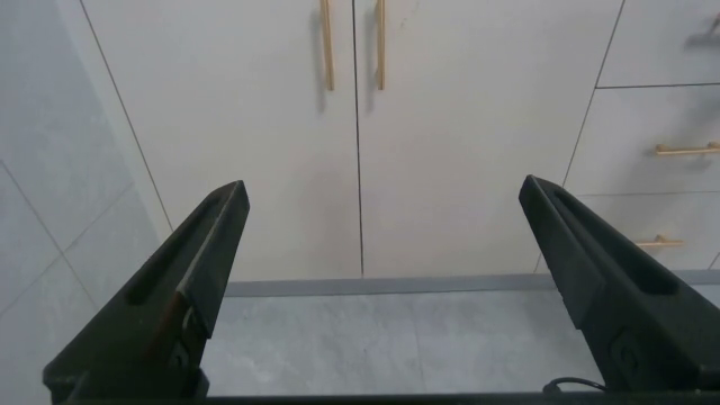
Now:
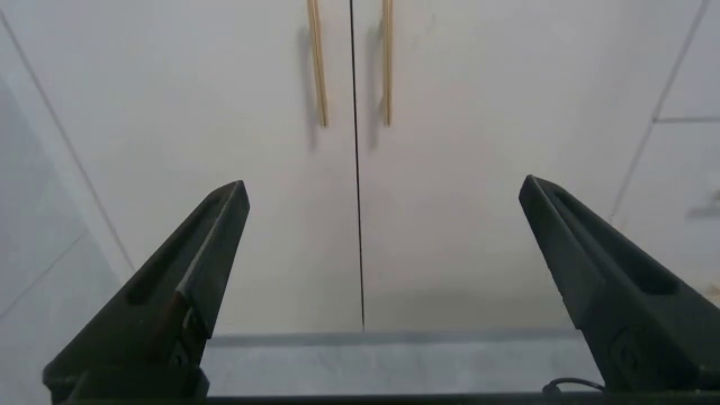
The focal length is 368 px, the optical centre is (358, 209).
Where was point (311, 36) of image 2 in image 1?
[321, 17]
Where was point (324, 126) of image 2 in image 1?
[331, 90]
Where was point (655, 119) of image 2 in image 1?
[597, 87]
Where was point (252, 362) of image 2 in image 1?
[265, 309]
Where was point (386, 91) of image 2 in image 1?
[380, 61]
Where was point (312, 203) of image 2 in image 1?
[319, 157]
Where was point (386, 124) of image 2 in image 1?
[380, 88]
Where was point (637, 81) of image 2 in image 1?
[579, 54]
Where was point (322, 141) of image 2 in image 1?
[328, 102]
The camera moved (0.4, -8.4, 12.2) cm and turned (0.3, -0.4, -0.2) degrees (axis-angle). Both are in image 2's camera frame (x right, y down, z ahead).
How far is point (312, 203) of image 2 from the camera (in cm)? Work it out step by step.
Same point in image 1: (319, 157)
Lens distortion: small
Without the rotation = (319, 157) rotated by (-0.3, 0.4, 0.2) degrees = (322, 159)
Disparity in y = 159 - 203 = -44 px
Pixels from centre = 159 - 209 = -50 px
Depth = (focal length × move down - pixels from centre × move ahead) / disparity = (368 × (-8.4) - (-50) × 12.2) / (-44) = (-3091.2 - (-610)) / (-44) = -2481.2 / (-44) = 56.4 cm
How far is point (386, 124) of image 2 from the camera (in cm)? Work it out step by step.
Same point in image 1: (380, 88)
Lens distortion: small
Without the rotation = (380, 88) rotated by (-0.3, 0.4, 0.2) degrees = (383, 90)
Disparity in y = 90 - 124 = -34 px
Pixels from centre = 90 - 209 = -119 px
Depth = (focal length × move down - pixels from centre × move ahead) / disparity = (368 × (-8.4) - (-119) × 12.2) / (-34) = (-3091.2 - (-1451.8)) / (-34) = -1639.4 / (-34) = 48.2 cm
